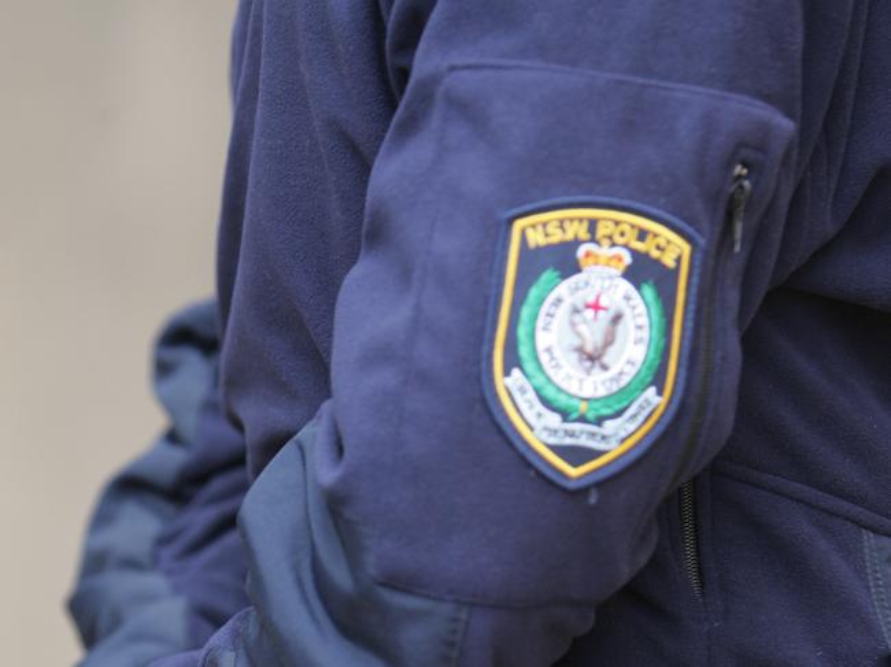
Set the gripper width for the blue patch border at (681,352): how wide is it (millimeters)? Just about 64 millimeters.
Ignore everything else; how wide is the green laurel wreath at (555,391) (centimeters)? Best guess: 5.0 centimeters.
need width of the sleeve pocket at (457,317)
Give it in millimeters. Approximately 129 millimeters.
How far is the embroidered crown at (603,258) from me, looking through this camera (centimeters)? Somewhere near 71.5 centimeters.
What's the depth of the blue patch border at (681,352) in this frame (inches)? The camera is 28.4 inches from the blue patch border at (681,352).
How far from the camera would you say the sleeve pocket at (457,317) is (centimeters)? It's roughly 71.3 centimeters from the lens.
